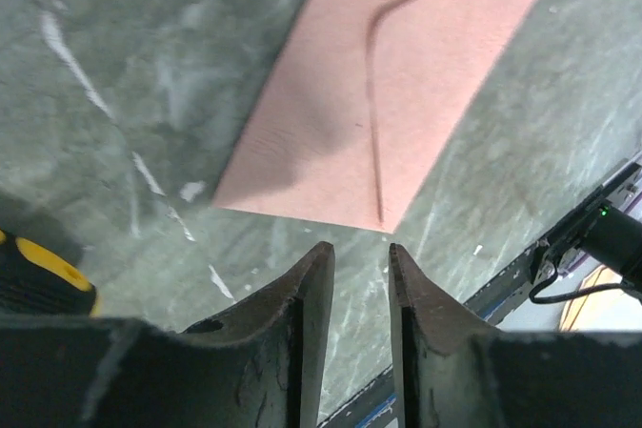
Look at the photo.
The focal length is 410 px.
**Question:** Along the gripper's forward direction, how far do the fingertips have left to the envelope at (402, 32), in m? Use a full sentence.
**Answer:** The approach depth from the fingertips to the envelope at (402, 32) is about 0.070 meters.

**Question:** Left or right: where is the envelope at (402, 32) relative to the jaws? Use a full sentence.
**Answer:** Relative to my fingers, the envelope at (402, 32) is on my right.

